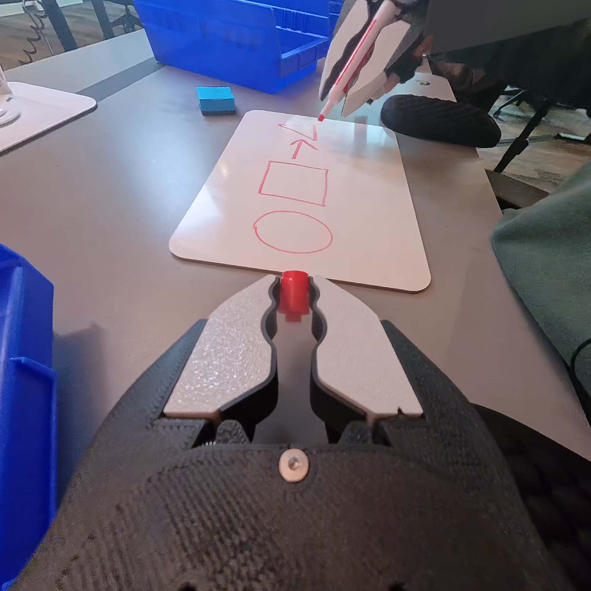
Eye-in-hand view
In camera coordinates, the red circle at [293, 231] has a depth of 24 cm.
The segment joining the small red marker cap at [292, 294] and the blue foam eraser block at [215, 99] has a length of 38 cm.
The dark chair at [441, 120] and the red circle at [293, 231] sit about 33 cm from each other.
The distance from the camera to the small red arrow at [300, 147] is 33 cm.
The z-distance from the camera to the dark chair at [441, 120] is 38 cm.
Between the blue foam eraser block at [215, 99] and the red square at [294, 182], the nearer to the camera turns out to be the red square.
